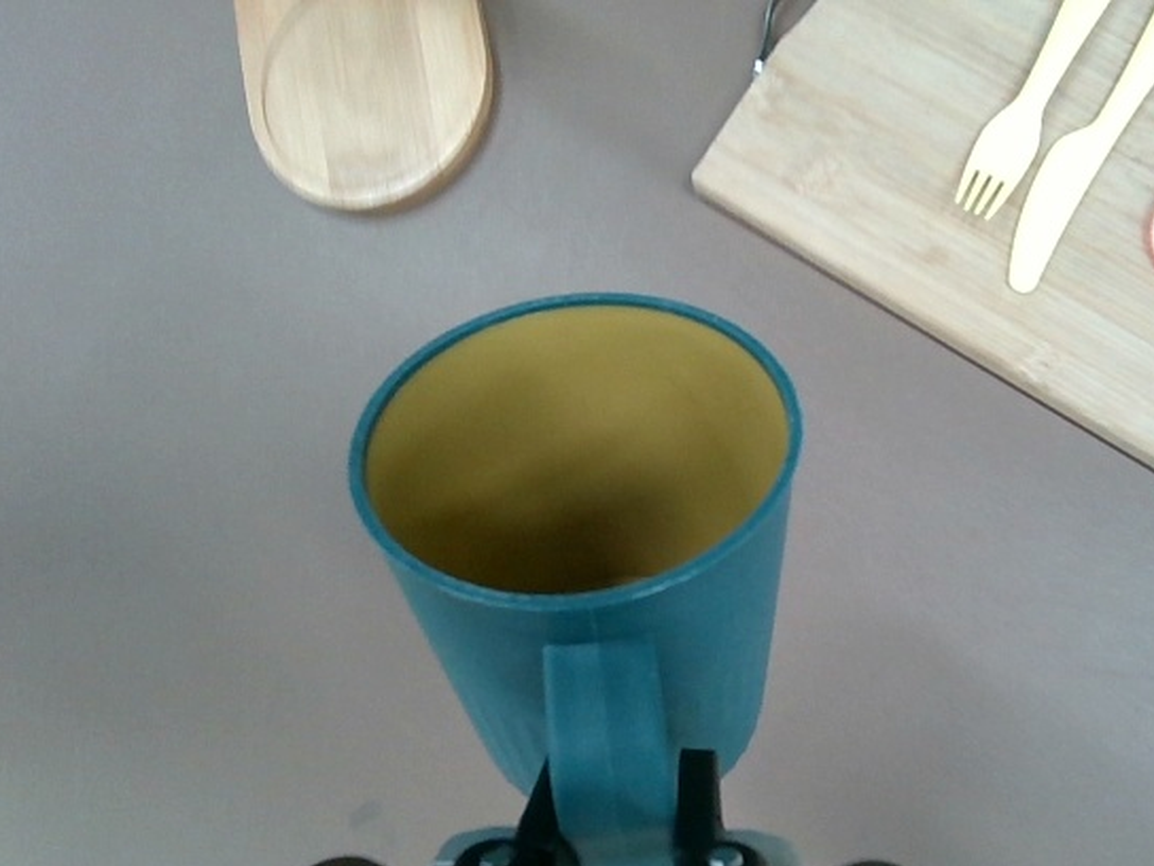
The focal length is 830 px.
Prompt: Is the cup too wide to go between the gripper's fingers at their full opening of 2.2 inches? Answer yes or no.
Response: yes

Prompt: Toward the cutting board at [365, 90], does the cup need to move up or down in the image?
Response: up

Prompt: Keeping the cup where it is, which way must the cutting board at [365, 90] be moved to reach it, right or left?
Response: right

Prompt: hey, quick one: if someone slid the cup over to the cutting board at [365, 90], would it be getting closer to the camera or farther from it?
Response: farther

